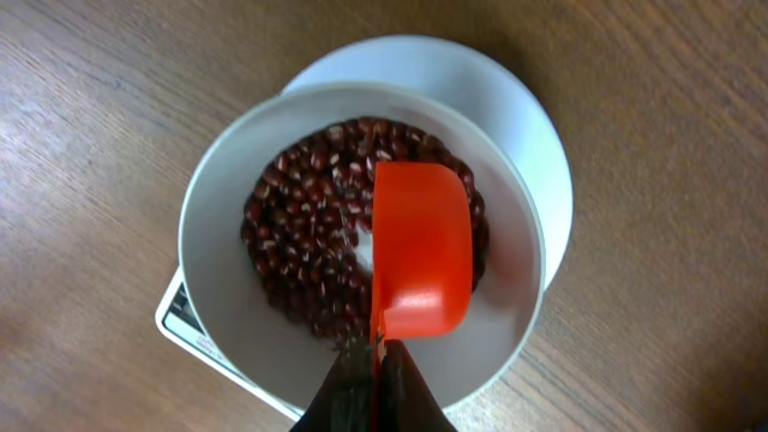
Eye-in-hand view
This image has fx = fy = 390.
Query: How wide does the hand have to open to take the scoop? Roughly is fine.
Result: Around 27 mm.
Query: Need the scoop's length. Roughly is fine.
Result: Around 50 mm.
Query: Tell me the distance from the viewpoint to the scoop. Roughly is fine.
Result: Around 106 mm.
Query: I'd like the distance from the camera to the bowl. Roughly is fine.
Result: Around 149 mm.
